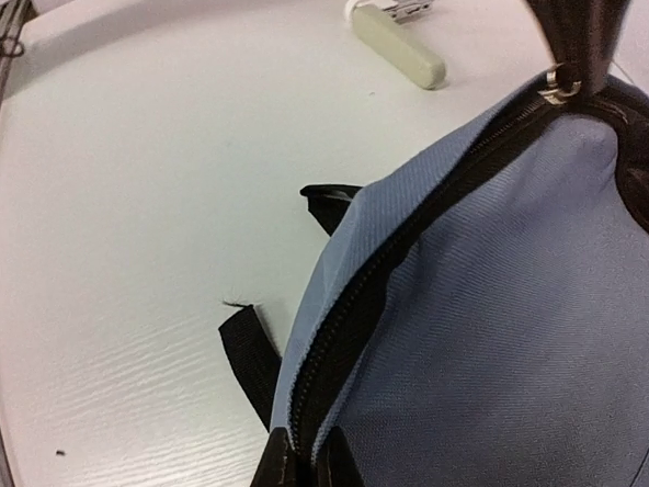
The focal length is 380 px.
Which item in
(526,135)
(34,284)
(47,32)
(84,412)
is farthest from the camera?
(47,32)

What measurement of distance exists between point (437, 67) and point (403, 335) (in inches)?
8.64

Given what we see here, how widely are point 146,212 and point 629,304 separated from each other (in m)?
0.328

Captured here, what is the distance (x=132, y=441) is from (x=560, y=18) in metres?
0.272

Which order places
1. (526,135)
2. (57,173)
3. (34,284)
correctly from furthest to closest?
(57,173) > (34,284) > (526,135)

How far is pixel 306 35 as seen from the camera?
0.312 metres

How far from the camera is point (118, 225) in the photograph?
0.734 feet

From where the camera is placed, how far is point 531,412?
6.56 inches

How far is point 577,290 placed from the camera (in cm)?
19.5

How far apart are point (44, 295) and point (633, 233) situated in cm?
41.0

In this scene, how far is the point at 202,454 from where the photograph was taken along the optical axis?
0.173 m

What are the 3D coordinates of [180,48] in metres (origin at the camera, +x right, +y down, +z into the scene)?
(-0.131, -0.180, 0.299)

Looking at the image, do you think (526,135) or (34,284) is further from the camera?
(34,284)

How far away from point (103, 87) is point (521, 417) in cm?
39.4

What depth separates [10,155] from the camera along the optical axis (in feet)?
0.801

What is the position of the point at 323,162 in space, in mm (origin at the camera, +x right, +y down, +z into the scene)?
(0, -54, 251)

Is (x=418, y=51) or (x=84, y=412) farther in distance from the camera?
(x=418, y=51)

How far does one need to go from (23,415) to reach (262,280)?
181 mm

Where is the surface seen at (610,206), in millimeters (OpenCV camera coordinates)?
(203, -27, 215)

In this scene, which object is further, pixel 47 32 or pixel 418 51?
pixel 47 32

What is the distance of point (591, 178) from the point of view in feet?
0.682

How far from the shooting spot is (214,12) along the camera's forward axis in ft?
1.073

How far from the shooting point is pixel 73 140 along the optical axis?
0.826 ft
